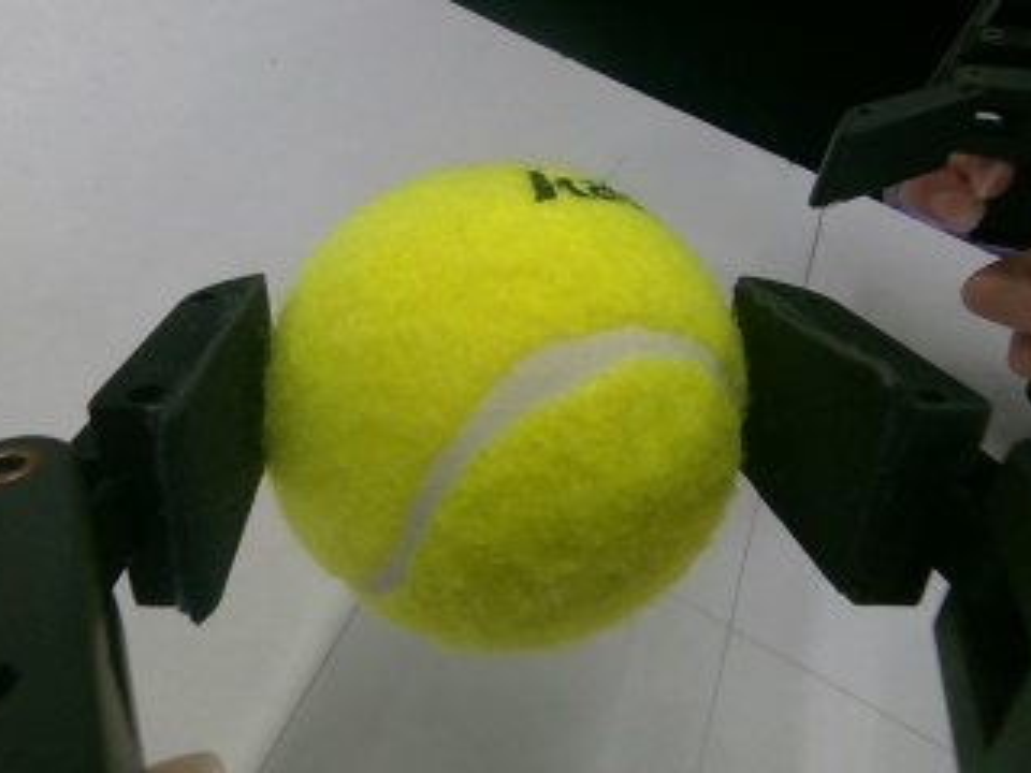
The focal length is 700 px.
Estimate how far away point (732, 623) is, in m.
0.20
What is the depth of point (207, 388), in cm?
7.8
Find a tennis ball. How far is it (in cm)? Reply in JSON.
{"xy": [504, 413], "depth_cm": 6.5}
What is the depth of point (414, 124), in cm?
29.6
